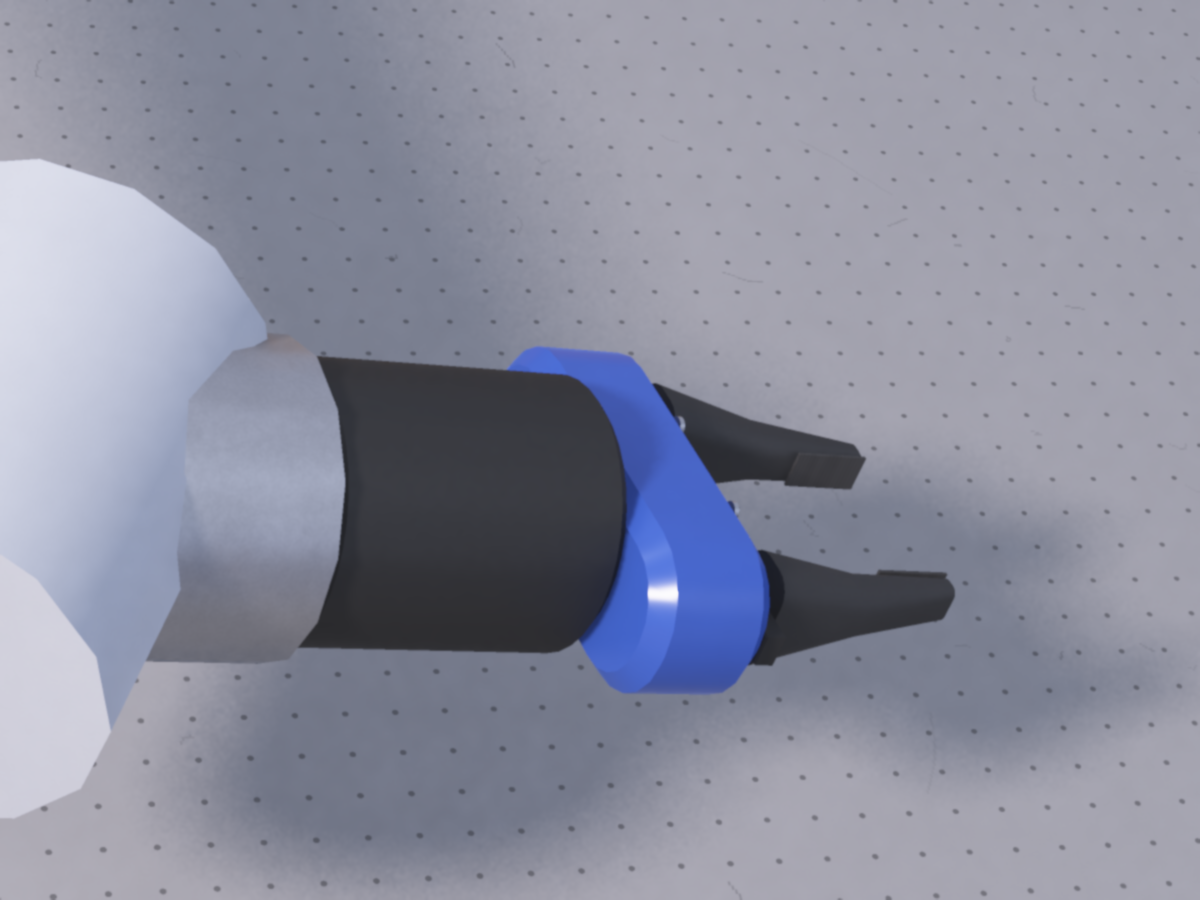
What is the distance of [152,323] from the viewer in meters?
0.67

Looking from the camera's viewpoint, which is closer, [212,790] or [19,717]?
[19,717]

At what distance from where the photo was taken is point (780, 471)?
81.8cm

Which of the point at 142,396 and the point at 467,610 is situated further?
the point at 467,610

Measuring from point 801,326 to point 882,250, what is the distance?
54mm

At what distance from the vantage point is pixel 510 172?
3.482ft

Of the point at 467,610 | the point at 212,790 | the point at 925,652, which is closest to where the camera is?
the point at 467,610

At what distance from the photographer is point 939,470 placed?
100.1 cm

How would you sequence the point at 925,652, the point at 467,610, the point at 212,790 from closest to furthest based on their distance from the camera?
1. the point at 467,610
2. the point at 212,790
3. the point at 925,652

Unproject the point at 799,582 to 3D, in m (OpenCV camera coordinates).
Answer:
(0.048, 0.032, 0.751)

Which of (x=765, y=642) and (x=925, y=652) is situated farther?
(x=925, y=652)

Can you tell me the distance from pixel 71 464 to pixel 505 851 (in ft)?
0.85

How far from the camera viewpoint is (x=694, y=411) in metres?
0.80

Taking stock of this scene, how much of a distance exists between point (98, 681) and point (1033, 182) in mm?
562

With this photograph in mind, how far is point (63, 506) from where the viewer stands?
2.078 feet

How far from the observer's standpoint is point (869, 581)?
77.3cm

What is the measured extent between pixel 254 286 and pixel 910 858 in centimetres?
28.3

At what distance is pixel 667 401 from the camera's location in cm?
79.7

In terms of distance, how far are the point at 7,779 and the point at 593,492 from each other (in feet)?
0.50

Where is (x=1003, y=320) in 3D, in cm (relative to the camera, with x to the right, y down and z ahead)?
(13.7, -4.4, 105.9)

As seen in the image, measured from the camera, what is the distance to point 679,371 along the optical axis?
1.01 m

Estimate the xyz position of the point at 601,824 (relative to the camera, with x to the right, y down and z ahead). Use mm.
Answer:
(0, 105, 874)

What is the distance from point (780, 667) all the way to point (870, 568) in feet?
0.18
